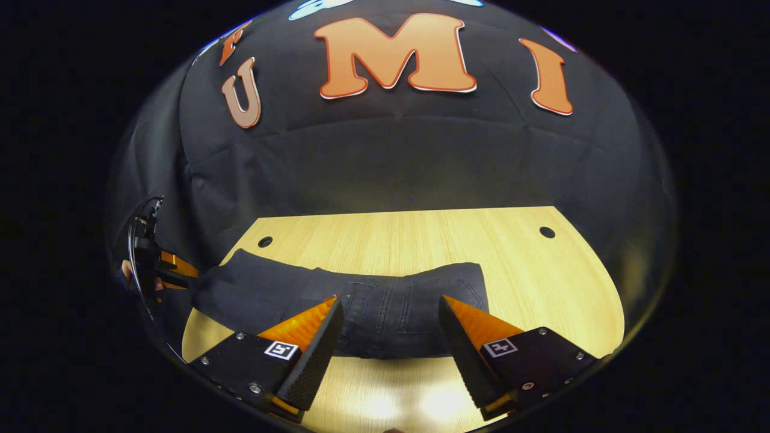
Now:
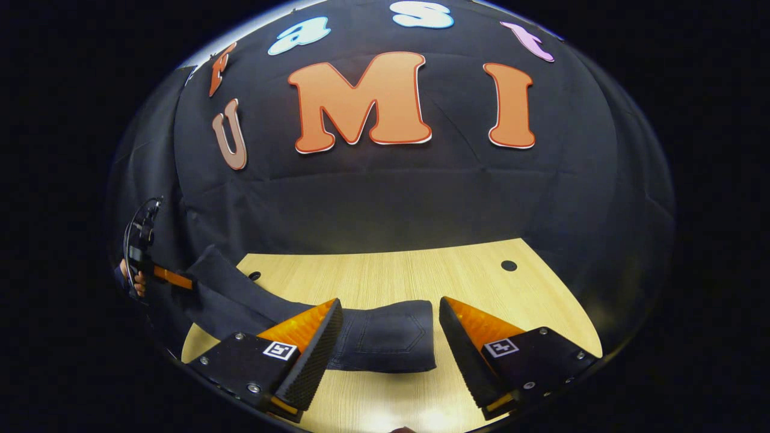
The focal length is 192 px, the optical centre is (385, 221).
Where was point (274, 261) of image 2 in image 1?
[288, 223]
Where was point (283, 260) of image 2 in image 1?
[298, 221]
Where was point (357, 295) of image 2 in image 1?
[389, 259]
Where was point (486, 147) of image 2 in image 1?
[529, 106]
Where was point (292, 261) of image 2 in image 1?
[310, 224]
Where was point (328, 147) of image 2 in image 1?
[359, 91]
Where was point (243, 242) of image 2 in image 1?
[253, 206]
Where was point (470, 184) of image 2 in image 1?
[512, 141]
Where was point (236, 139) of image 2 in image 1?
[249, 95]
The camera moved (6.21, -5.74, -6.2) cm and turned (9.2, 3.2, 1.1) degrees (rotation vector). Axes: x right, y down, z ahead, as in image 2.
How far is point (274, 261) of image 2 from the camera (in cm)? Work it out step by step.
Match in image 1: (288, 223)
Lens distortion: too large to triangulate
Depth ≈ 62.9 cm
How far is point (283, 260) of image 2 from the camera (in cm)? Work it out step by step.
Match in image 1: (298, 221)
Lens distortion: too large to triangulate
Depth ≈ 63.4 cm
